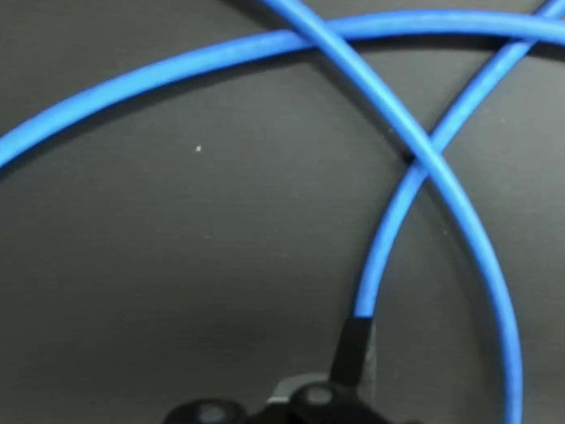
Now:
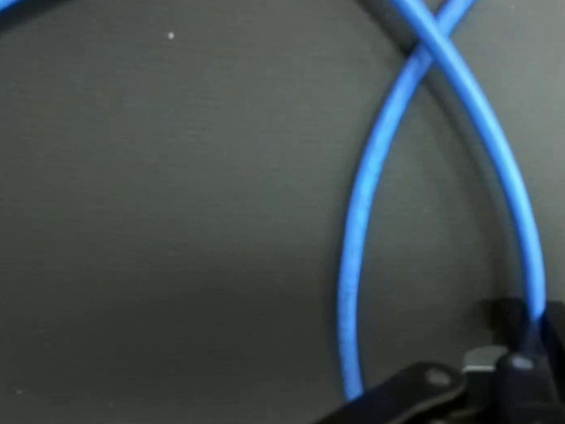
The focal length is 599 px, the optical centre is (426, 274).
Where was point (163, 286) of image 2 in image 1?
[188, 364]
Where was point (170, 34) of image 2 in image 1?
[198, 148]
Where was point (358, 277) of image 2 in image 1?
hidden
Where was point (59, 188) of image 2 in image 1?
[97, 279]
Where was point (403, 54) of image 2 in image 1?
[406, 163]
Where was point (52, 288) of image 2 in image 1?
[88, 367]
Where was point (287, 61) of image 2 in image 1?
[303, 168]
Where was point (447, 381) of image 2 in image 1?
on the gripper
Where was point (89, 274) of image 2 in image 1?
[121, 354]
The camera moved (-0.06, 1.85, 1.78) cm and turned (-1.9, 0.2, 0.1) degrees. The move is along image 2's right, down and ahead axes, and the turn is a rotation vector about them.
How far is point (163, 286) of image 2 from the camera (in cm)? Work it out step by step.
Same point in image 1: (188, 364)
Lens distortion: small
Without the rotation = (188, 364) rotated by (1.9, -0.2, -0.1) degrees = (187, 344)
Parallax in y = 344 - 286 = 58 px
Pixels from centre = 344 - 274 = 70 px
Depth = (focal length * move down - pixels from centre * move ahead) / parallax = (599 * 1.85 - 70 * 1.78) / 58 = (1108.15 - 124.6) / 58 = 983.55 / 58 = 17.0 cm
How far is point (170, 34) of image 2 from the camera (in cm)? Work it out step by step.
Same point in image 1: (198, 148)
Lens distortion: small
Without the rotation = (198, 148) rotated by (1.9, -0.2, -0.1) degrees = (194, 127)
Parallax in y = 127 - 34 = 93 px
Pixels from centre = 127 - 274 = -147 px
Depth = (focal length * move down - pixels from centre * move ahead) / parallax = (599 * 1.85 - (-147) * 1.78) / 93 = (1108.15 - (-261.66)) / 93 = 1369.81 / 93 = 14.7 cm
